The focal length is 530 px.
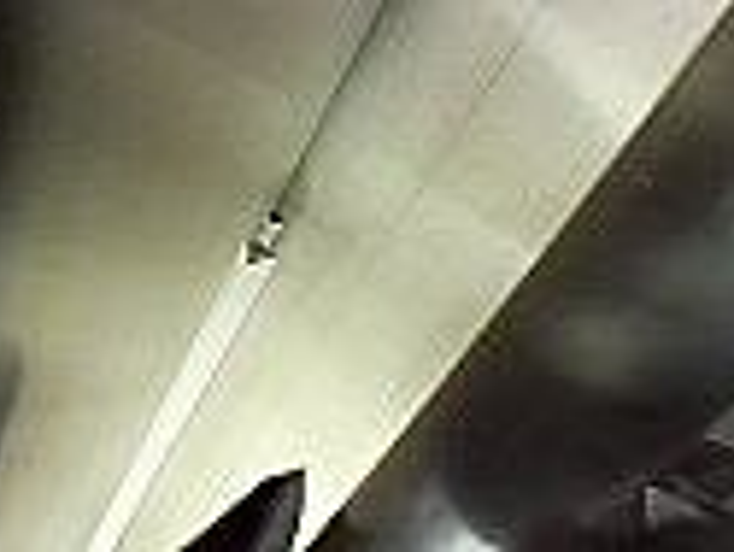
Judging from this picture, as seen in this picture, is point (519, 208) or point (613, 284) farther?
point (519, 208)

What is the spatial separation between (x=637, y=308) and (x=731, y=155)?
0.06 metres

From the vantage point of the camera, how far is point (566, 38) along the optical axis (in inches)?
25.63

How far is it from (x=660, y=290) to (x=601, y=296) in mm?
19

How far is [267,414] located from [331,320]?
258 mm

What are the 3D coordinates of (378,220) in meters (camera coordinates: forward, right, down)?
(0.820, 0.019, -0.086)

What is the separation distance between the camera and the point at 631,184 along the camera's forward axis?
0.17 m

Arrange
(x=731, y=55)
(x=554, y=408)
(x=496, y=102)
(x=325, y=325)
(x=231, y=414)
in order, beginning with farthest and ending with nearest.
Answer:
1. (x=231, y=414)
2. (x=325, y=325)
3. (x=496, y=102)
4. (x=554, y=408)
5. (x=731, y=55)

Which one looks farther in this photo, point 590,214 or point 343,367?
point 343,367

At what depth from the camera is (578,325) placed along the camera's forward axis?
0.608 feet

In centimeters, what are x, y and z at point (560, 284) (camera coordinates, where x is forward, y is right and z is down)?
(18.9, 7.0, 0.3)

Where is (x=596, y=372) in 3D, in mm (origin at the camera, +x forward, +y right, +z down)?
(184, 81, 34)

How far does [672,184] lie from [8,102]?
0.694 feet

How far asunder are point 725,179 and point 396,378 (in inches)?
29.59

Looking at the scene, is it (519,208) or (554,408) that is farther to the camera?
(519,208)

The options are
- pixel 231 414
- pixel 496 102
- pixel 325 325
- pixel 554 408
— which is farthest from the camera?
pixel 231 414

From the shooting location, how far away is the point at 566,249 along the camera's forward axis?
0.613ft

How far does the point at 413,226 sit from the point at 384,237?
0.05 meters

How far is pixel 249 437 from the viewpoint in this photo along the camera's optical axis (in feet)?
3.48

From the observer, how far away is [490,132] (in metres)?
0.72

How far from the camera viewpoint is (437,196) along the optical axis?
774mm

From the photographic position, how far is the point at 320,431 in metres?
0.97

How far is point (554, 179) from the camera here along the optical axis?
695 mm
